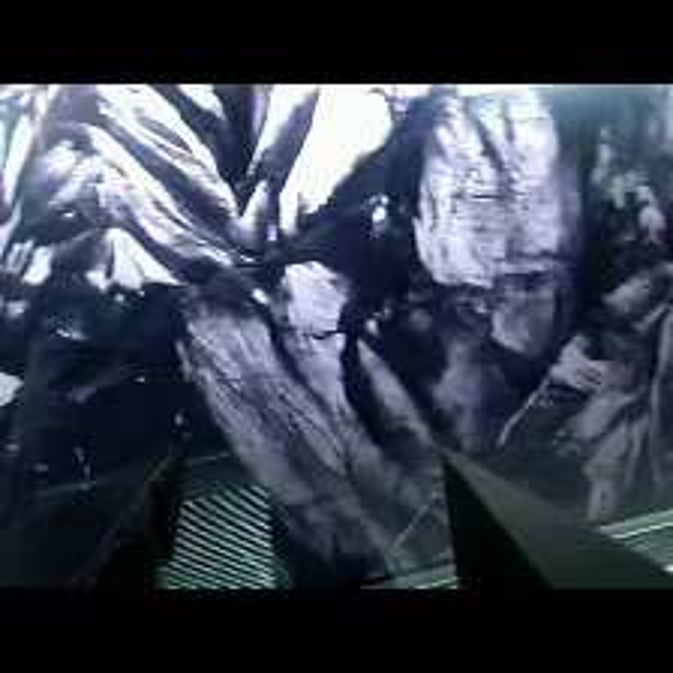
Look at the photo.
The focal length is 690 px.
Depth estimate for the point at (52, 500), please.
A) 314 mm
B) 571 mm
A

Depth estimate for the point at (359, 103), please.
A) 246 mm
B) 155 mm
A

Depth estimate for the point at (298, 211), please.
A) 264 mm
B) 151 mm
A

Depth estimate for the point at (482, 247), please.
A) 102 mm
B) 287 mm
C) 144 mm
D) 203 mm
B

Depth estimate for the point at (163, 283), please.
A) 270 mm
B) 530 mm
A

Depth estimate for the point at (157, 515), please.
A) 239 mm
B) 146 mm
B

